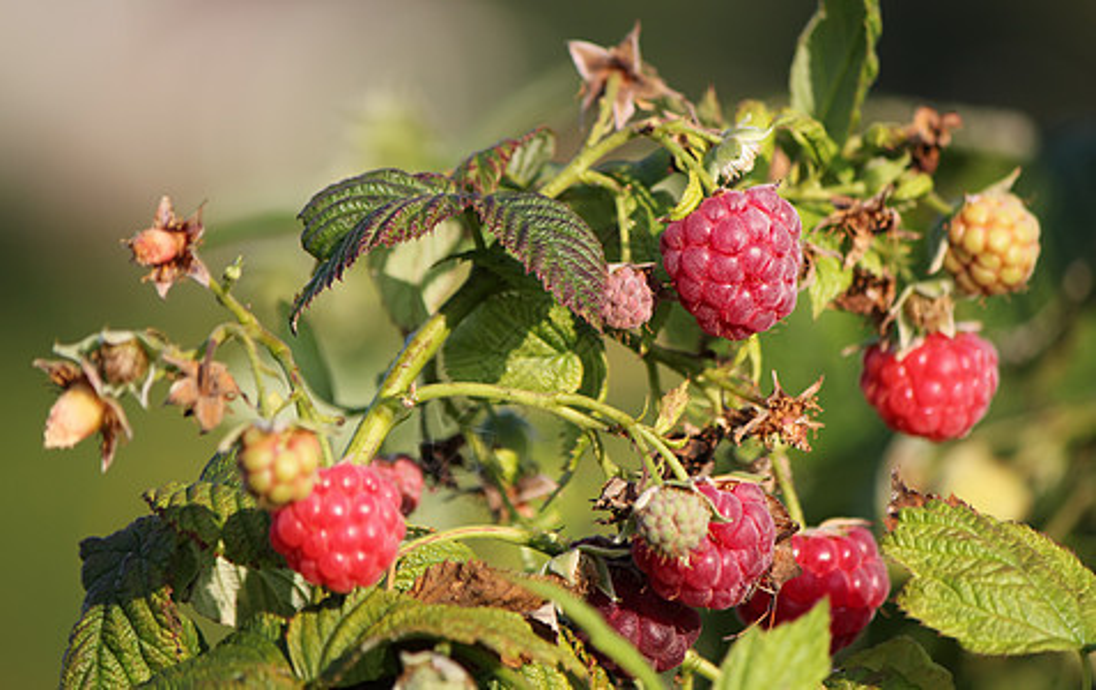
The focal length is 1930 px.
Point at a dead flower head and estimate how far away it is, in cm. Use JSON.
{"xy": [83, 410], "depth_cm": 22.1}
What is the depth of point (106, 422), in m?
0.222
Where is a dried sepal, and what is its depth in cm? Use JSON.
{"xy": [626, 74], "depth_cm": 26.7}
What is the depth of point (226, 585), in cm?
24.1
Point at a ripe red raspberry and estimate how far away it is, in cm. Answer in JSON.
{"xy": [736, 261], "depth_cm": 23.6}
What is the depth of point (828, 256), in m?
0.267
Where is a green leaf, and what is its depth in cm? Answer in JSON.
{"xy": [371, 221], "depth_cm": 23.4}
